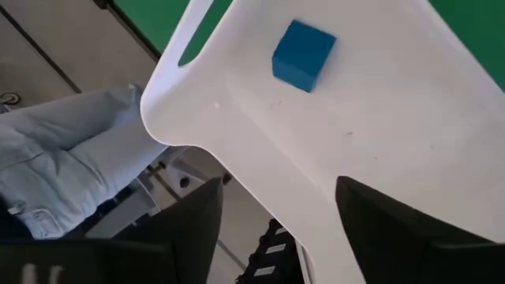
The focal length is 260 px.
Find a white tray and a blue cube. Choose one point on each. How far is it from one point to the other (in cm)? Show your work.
White tray: at (379, 135), depth ~ 17.7 cm
Blue cube: at (304, 54), depth ~ 15.8 cm
Gap across the image ~ 7.5 cm
Depth gap = 17.7 - 15.8 = 1.9 cm
Straight-line distance = sqrt(gap across the image**2 + depth gap**2) = sqrt(7.5**2 + 1.9**2) = 7.7 cm
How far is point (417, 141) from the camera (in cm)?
16.8
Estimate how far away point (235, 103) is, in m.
0.209
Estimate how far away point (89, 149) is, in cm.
70.6
